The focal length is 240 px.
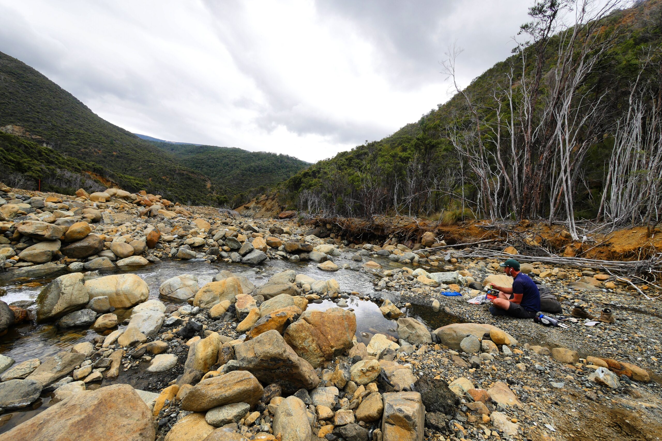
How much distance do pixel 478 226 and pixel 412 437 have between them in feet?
38.5

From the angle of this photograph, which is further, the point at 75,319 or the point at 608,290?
the point at 608,290

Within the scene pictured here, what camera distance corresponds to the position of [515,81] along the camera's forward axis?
85.7ft

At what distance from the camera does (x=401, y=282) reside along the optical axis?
721 centimetres

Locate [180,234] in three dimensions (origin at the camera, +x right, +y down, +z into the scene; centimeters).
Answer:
(-651, 59, 1046)

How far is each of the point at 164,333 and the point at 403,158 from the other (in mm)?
22243

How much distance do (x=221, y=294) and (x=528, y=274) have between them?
8.73 metres

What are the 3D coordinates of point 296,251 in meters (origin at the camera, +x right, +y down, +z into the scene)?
(-1.59, 1.40, 11.05)

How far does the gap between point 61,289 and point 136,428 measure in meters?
3.88

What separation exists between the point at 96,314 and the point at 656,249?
1233cm

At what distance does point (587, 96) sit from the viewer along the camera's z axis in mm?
10602

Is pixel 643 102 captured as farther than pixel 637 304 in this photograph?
Yes

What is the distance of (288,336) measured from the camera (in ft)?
10.2

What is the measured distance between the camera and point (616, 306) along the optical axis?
4824 millimetres

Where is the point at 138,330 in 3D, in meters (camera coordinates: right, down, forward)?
(-2.93, 1.67, 3.69)

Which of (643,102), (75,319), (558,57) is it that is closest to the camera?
(75,319)

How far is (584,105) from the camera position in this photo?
10148mm

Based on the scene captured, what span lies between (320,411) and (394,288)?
189 inches

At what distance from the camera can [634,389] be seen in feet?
8.47

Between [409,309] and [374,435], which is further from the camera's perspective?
[409,309]

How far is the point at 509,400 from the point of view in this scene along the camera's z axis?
2.42 m

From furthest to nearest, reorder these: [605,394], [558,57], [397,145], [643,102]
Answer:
[397,145] > [558,57] > [643,102] > [605,394]

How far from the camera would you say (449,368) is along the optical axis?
10.0 ft
